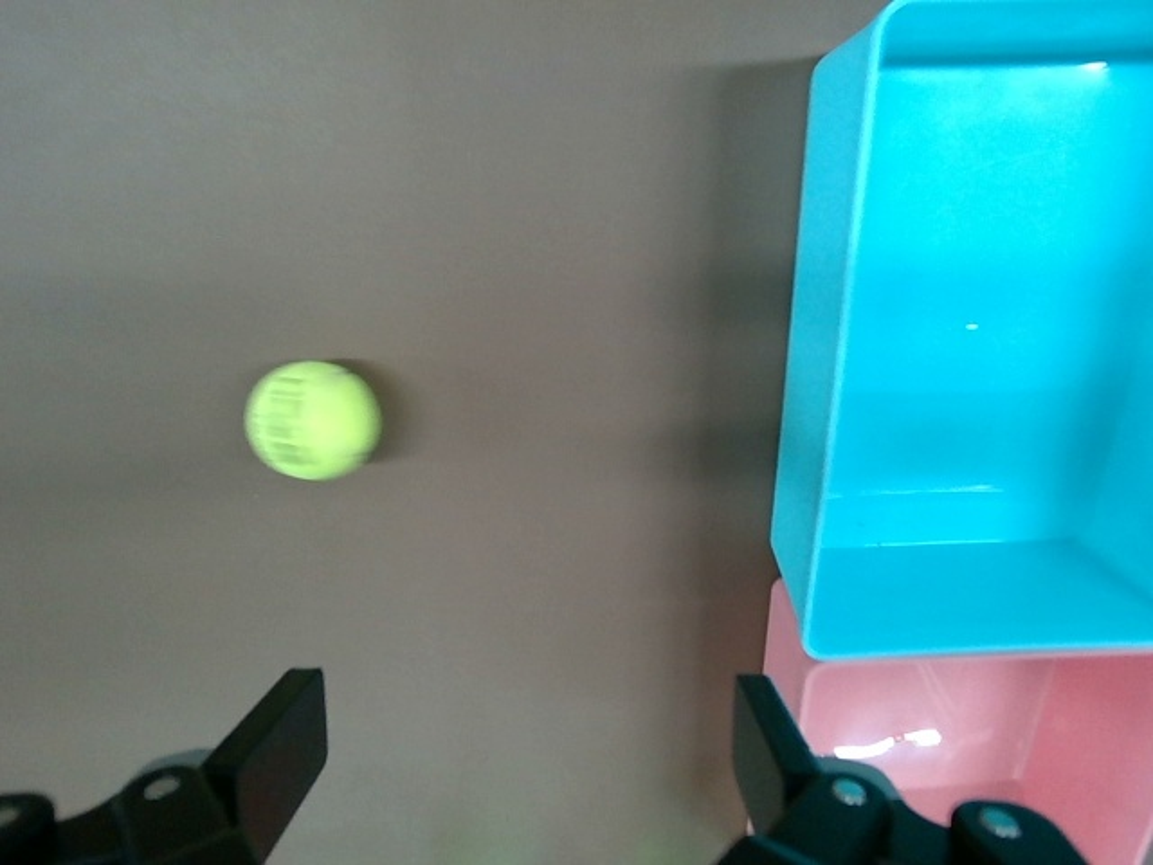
Operator: How long would a straight line from the pink bin at (1047,734) to the blue bin at (962,509) be (centimeters)? A rough figure will do. Spell it out.
Robot: twenty-one centimetres
Operator: Before I pick it up, is the yellow-green tennis ball at (314,424) wider than 3.7 centimetres? (Y/N)
Robot: Y
Operator: Work out how far the yellow-green tennis ball at (314,424) is from the camera's viewpoint. In centimeters, please. A rough figure will do. Spell it out.
Robot: thirty-eight centimetres
Operator: please estimate depth for the blue bin at (962,509)
In centimeters, please. A rough figure will do. Spell it out.
Robot: forty-seven centimetres
Operator: How much distance separates the camera from the pink bin at (1047,734) (centimeters)? A rough figure will do. Spell it out.
Robot: fifty-three centimetres
